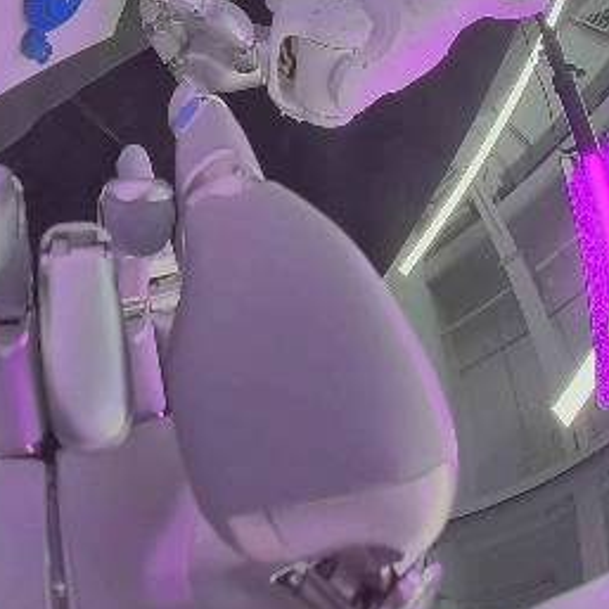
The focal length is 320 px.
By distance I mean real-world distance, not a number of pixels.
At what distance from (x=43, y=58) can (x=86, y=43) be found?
0.12m

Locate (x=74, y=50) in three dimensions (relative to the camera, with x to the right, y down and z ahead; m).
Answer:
(-0.231, -0.206, 0.224)

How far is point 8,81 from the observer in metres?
0.15

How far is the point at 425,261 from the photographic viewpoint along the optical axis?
3184 millimetres

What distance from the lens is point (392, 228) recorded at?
4.385 ft

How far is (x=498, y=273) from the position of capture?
275.3cm

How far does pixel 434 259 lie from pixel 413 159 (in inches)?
84.50

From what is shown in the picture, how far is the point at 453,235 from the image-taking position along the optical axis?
10.414 feet

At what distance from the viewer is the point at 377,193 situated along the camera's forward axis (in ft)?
4.09

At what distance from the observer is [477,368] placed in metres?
2.93

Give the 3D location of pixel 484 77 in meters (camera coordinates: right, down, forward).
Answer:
(0.838, -0.727, 1.174)

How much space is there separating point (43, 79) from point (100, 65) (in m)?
0.14

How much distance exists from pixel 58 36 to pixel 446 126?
1.37m

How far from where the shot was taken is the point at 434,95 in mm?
1140

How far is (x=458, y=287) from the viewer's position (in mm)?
3079

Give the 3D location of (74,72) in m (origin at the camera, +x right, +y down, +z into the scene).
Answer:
(-0.257, -0.208, 0.256)
